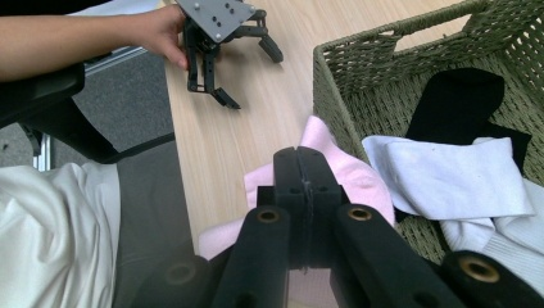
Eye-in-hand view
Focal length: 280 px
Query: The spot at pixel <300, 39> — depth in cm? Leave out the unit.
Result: 42
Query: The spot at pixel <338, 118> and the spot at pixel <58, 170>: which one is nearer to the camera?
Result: spot at pixel <338, 118>
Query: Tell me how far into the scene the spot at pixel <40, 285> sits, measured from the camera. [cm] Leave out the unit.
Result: 32
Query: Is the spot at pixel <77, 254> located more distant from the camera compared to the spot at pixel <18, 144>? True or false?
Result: false
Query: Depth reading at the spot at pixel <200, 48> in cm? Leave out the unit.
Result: 36
